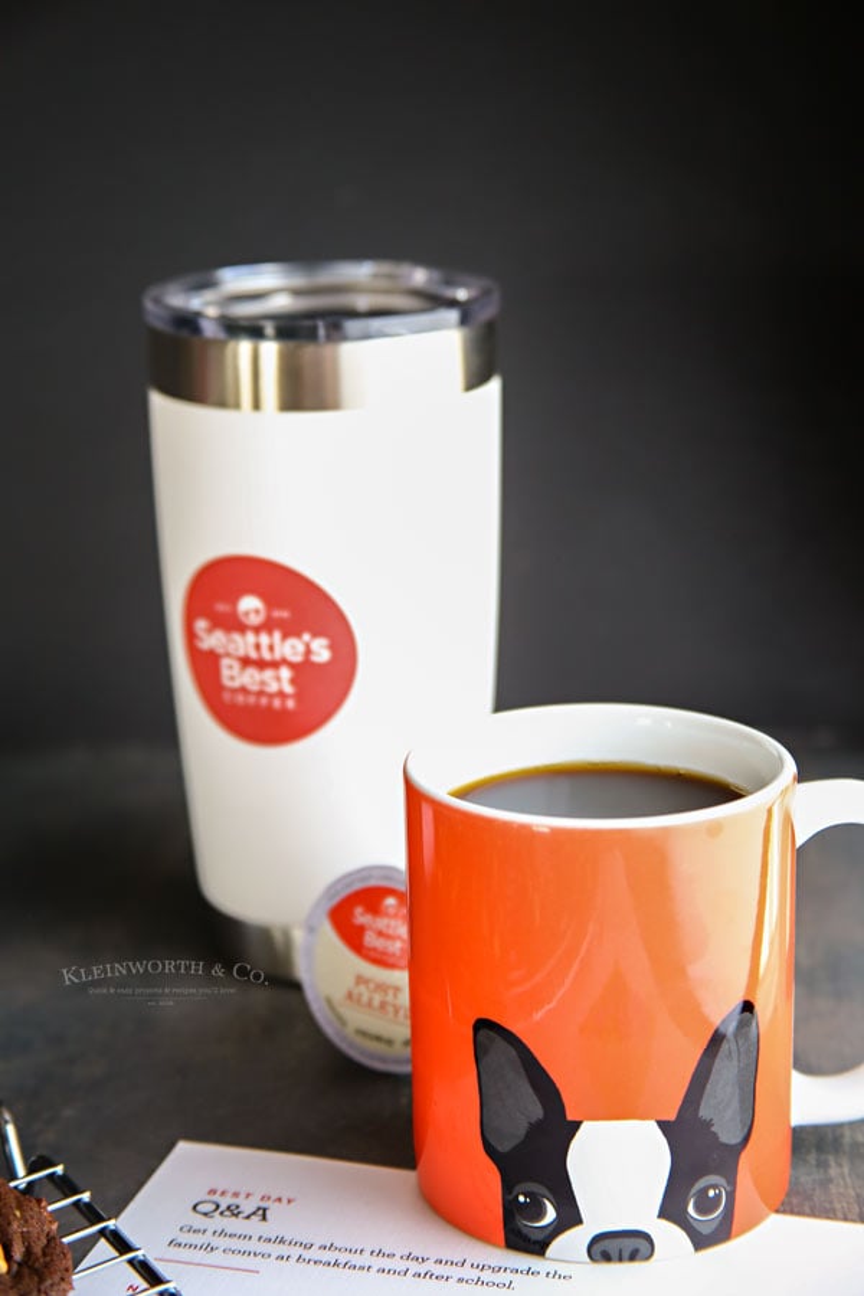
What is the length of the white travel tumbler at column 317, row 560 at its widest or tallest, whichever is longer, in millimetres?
178 mm
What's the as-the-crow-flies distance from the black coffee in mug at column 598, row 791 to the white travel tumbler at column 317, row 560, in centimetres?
11.7 cm
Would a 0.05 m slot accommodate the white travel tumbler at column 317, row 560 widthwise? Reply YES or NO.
NO
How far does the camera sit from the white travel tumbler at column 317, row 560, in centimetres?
61.5 cm
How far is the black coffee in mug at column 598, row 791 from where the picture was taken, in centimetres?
53.1 cm
